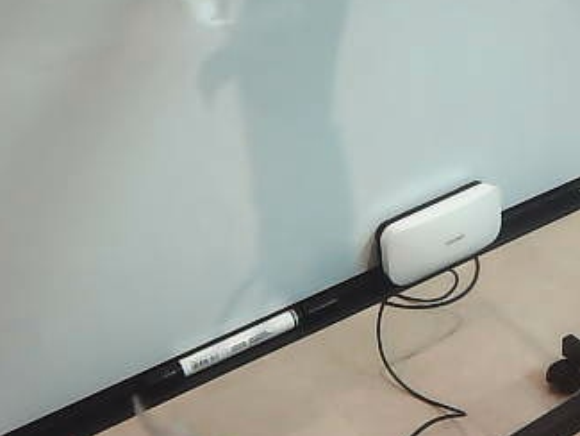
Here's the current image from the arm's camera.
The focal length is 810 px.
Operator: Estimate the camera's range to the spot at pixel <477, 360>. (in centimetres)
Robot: approx. 157.2 centimetres
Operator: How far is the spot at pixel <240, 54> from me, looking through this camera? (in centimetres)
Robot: approx. 58.0 centimetres
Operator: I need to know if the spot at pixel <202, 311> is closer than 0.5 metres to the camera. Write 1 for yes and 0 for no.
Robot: 0
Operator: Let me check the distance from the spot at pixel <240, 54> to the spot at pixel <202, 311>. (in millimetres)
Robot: approx. 217 millimetres
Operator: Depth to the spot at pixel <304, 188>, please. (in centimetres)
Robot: approx. 66.6 centimetres
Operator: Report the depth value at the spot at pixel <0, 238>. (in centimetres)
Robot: approx. 55.2 centimetres
